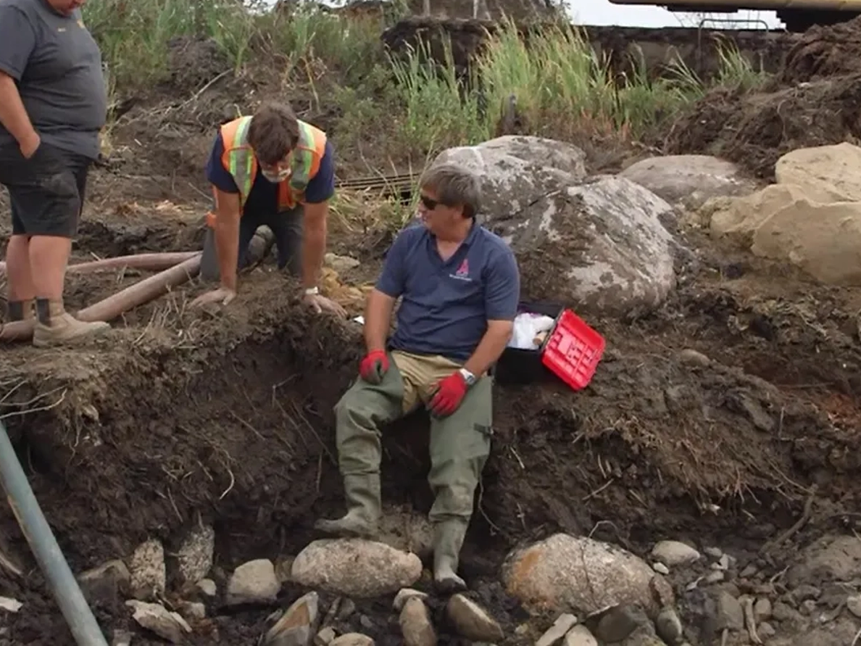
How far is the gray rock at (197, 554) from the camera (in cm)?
497.7
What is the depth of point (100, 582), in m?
4.605
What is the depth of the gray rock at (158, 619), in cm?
455.1
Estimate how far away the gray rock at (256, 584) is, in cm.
490.2
